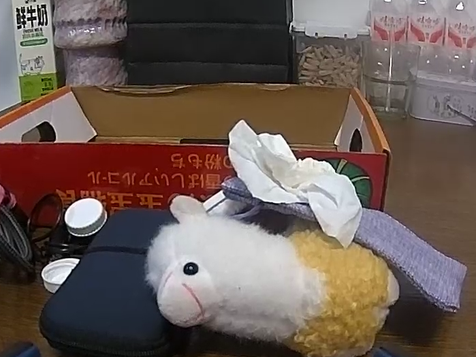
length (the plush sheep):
11.9 cm.
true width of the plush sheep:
5.0 cm.
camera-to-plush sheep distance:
22.2 cm.
